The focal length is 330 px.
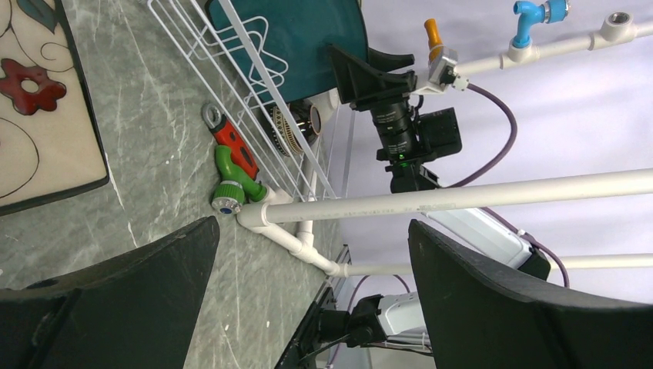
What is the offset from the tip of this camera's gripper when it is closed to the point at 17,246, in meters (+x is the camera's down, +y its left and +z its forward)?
(0.025, 0.212, 0.083)

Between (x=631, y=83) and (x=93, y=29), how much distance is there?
2.977 ft

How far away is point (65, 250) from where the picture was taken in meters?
0.26

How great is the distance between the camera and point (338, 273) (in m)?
0.77

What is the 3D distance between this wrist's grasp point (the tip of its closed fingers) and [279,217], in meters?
0.31

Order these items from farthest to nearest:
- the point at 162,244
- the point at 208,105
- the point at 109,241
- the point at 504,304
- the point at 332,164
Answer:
1. the point at 332,164
2. the point at 208,105
3. the point at 109,241
4. the point at 162,244
5. the point at 504,304

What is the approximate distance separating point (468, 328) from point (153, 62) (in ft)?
1.30

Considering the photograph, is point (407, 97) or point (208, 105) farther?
point (407, 97)

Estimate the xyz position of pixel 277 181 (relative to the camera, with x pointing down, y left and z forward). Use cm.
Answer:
(-1.0, 8.6, 60.0)

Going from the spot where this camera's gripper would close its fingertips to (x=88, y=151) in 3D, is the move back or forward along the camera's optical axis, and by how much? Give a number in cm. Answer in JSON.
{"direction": "forward", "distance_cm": 11.6}

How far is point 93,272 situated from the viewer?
8.5cm

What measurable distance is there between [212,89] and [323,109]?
23.4cm

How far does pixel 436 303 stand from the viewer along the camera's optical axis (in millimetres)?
111

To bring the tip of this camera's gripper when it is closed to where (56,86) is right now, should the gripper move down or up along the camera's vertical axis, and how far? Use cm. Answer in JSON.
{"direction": "up", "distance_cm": 9.4}

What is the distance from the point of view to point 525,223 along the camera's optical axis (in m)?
0.82

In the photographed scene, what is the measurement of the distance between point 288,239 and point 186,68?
0.30 meters

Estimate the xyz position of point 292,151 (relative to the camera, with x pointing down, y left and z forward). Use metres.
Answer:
(-0.061, 0.057, 0.569)

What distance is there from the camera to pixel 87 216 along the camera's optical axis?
279 millimetres

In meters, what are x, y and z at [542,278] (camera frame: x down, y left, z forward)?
(0.137, -0.323, 0.490)

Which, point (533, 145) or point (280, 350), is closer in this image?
point (280, 350)

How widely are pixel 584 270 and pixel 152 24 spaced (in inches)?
41.81

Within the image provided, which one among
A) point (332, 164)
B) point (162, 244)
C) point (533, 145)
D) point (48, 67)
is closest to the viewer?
point (162, 244)

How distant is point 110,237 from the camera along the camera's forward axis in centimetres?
29.7

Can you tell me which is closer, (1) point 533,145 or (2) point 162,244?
(2) point 162,244

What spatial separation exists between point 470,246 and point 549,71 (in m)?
0.44

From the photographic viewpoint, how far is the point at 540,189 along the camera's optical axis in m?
0.33

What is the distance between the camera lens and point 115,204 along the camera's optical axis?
11.97 inches
